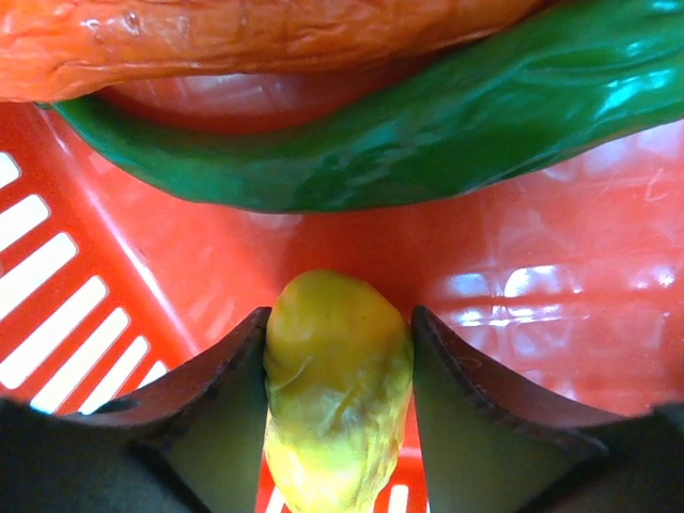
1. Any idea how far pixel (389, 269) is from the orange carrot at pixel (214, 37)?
8.1 centimetres
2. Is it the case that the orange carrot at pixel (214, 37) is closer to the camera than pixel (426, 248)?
yes
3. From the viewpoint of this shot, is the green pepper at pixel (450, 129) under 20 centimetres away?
yes
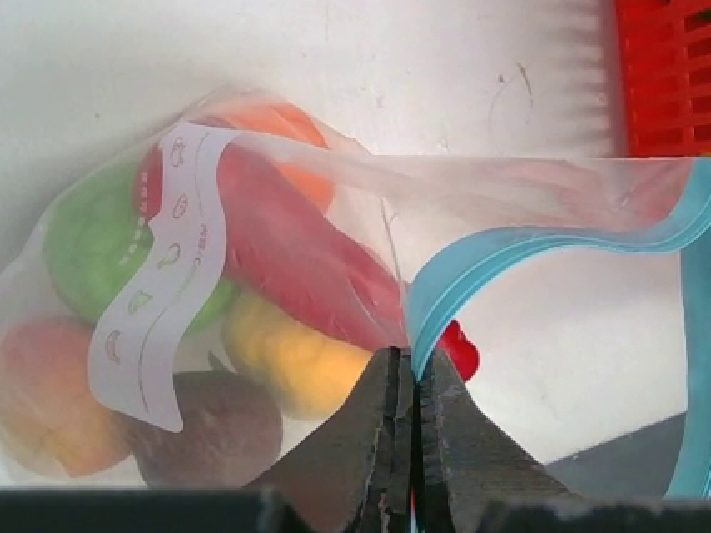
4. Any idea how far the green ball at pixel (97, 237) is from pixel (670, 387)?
36.3 centimetres
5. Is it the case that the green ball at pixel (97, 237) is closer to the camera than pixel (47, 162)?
yes
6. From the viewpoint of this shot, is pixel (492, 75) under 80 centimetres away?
yes
